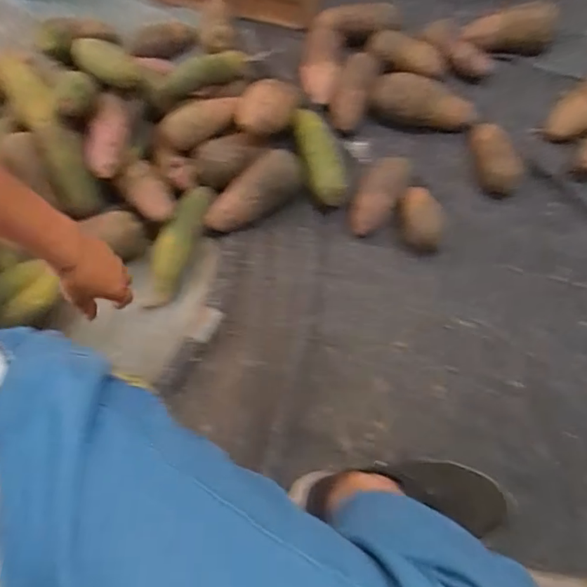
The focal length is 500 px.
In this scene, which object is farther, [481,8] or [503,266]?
[481,8]

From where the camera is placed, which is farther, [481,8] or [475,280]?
[481,8]

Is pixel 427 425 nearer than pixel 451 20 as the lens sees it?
Yes

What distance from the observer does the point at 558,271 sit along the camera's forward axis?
733mm

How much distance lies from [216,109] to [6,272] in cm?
40.3

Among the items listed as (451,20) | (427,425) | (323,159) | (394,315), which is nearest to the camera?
(427,425)

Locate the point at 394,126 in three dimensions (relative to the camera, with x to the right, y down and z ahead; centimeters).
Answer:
(17.2, -28.2, 84.9)

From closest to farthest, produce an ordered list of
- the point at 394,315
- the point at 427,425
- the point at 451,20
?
the point at 427,425 < the point at 394,315 < the point at 451,20

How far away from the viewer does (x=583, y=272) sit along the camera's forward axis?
72.4 cm

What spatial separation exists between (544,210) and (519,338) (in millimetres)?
223

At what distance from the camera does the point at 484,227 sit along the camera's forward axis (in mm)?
778

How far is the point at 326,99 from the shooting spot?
2.858 ft

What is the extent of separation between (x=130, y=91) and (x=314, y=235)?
37.4 cm

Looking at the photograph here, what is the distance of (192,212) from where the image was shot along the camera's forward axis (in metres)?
0.77

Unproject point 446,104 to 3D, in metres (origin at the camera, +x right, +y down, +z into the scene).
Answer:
(0.246, -0.302, 0.805)

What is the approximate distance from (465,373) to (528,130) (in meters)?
0.44

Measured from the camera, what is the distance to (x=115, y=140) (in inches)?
29.66

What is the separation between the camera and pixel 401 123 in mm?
851

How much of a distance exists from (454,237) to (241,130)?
0.37m

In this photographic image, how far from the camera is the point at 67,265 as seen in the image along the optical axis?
19.40 inches

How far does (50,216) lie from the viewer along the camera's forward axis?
1.500 feet

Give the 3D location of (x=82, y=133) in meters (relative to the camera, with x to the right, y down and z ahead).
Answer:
(-0.311, -0.235, 0.739)

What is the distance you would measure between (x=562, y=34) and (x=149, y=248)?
831 mm
